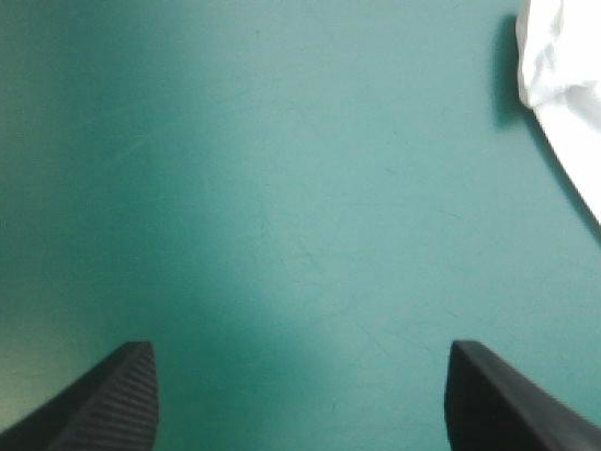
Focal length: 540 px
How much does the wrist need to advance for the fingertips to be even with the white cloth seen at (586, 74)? 8.3 inches.
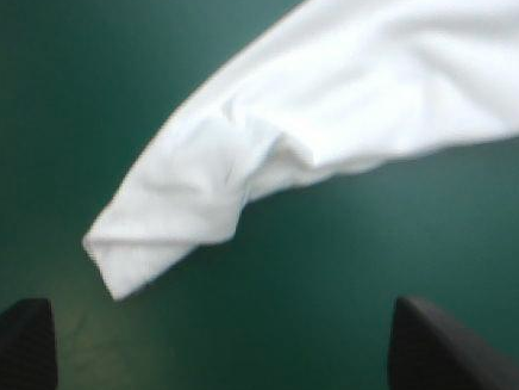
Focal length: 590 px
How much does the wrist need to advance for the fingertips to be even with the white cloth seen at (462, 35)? 6.0 inches.
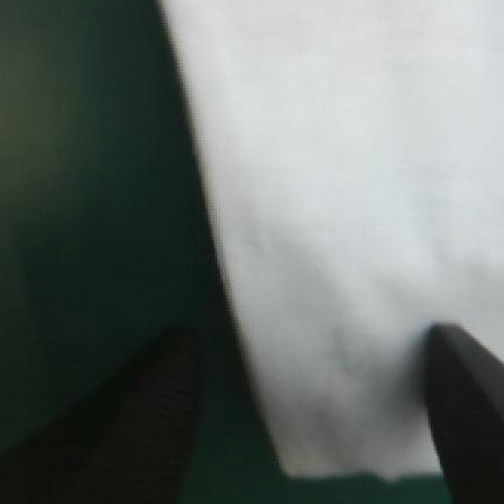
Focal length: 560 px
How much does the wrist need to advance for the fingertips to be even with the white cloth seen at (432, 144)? 0.2 inches.
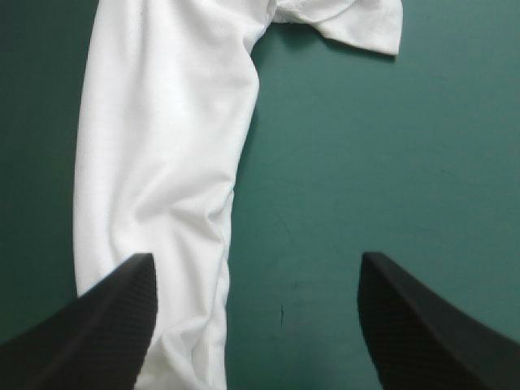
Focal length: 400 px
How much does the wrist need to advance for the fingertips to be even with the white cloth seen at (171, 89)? 6.4 inches.
